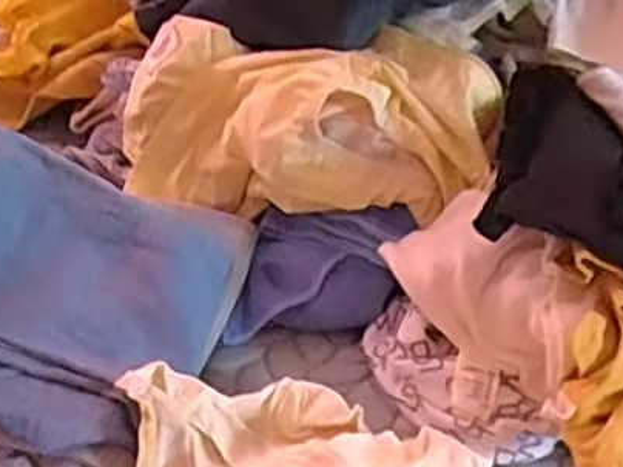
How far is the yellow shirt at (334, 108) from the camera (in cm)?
63.6
